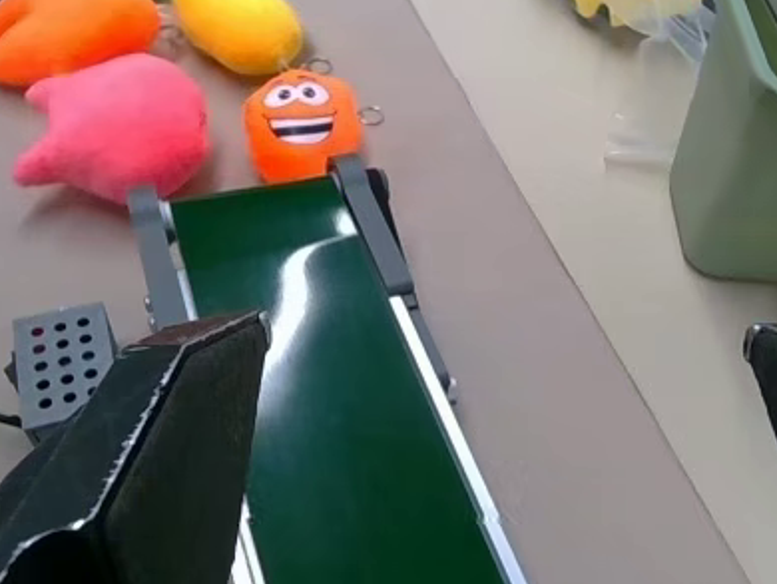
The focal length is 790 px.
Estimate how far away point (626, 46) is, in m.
0.59
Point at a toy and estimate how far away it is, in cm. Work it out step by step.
Location: (126, 116)
Edges: (105, 198), (128, 56)
Apparent size = sqrt((128 - 105)**2 + (198 - 56)**2) = 144 px
Actual size ~ 8.0 cm
Distance = focal length * actual size / apparent size = 790 * 8.0 / 144 = 43.9 cm
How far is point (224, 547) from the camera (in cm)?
8.3
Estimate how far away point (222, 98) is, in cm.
49.4
